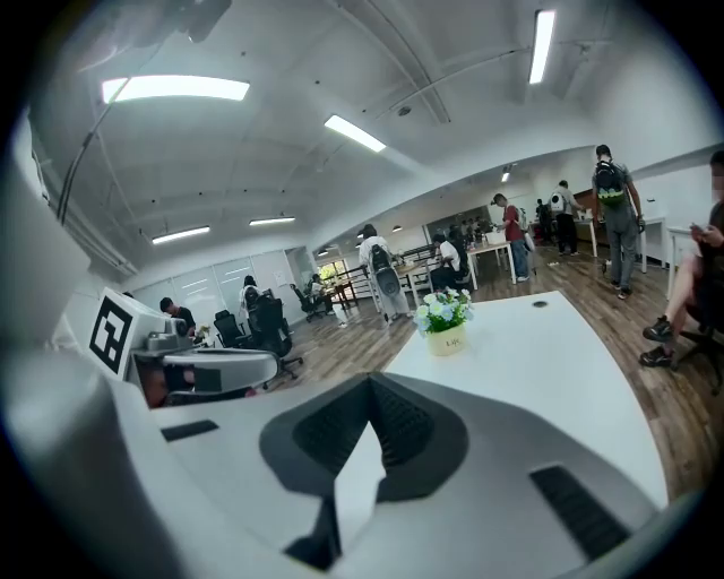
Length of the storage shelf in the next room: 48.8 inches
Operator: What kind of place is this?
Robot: It looks like a large open indoor workspace with desks, office chairs and a wood-look floor.
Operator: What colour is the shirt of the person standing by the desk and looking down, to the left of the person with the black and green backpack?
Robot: The shirt is dark red.
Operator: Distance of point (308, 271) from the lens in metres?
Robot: 5.53 meters.
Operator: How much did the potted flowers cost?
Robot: I can't tell the price of the potted flowers from the photo.
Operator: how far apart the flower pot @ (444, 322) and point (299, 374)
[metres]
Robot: 2.18 meters.
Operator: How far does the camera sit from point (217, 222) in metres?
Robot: 3.74 meters.
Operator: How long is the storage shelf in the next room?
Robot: 48.8 inches
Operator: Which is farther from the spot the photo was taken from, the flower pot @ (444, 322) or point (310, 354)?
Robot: Point (310, 354).
